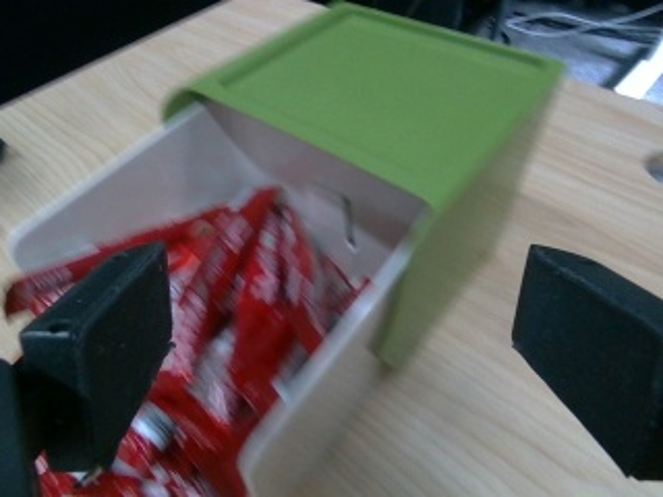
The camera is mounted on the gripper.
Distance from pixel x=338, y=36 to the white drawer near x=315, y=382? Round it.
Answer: 8 inches
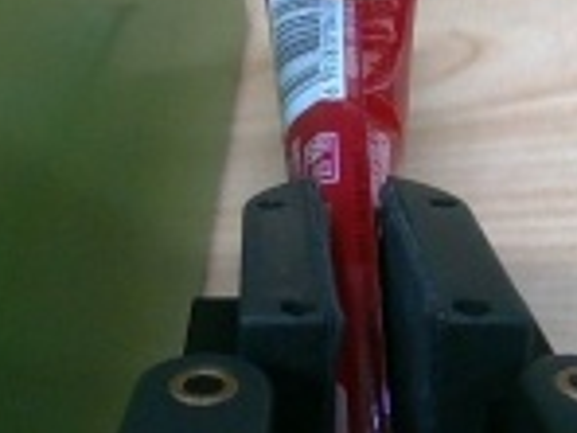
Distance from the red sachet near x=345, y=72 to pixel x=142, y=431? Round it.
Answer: 3 inches
